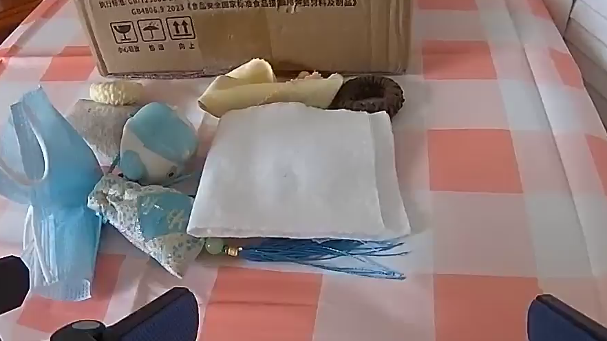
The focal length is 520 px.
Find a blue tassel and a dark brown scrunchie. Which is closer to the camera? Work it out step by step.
Blue tassel: pixel (318, 253), depth ≈ 26.8 cm
Dark brown scrunchie: pixel (368, 91), depth ≈ 35.7 cm
Compare the depths: 26.8 < 35.7
Closer to the camera: blue tassel
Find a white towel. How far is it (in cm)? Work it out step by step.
Location: (288, 169)
Edges: (202, 169), (395, 171)
Span in pixels = sqrt((395 - 202)^2 + (171 - 169)^2) = 193 px
Physical span ≈ 11.1 cm
Distance from the camera = focal length * physical span / span in pixels = 520 * 11.1 / 193 = 29.9 cm
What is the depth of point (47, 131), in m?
0.226
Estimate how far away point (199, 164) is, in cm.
30.3
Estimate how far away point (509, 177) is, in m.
0.306
